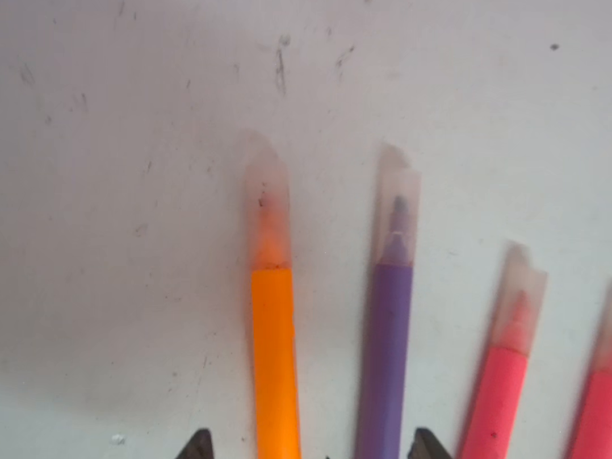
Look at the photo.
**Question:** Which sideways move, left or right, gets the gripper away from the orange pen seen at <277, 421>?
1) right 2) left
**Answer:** 1

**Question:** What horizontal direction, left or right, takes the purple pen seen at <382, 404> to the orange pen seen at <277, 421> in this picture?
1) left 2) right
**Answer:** 1

